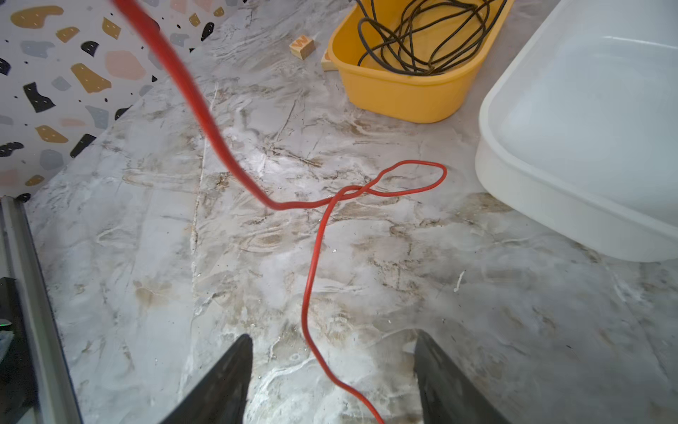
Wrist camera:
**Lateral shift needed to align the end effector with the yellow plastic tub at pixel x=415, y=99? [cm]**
8.3 right

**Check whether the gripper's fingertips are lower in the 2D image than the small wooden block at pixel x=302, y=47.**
yes

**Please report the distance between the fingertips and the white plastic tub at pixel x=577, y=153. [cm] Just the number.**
26.8

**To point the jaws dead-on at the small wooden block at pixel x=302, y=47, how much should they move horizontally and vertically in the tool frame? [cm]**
4.3 left, then 13.1 up

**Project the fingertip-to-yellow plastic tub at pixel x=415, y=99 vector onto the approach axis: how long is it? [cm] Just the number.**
19.2

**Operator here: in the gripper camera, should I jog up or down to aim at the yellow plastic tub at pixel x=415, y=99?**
up

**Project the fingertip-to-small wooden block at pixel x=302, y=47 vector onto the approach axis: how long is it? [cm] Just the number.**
37.7

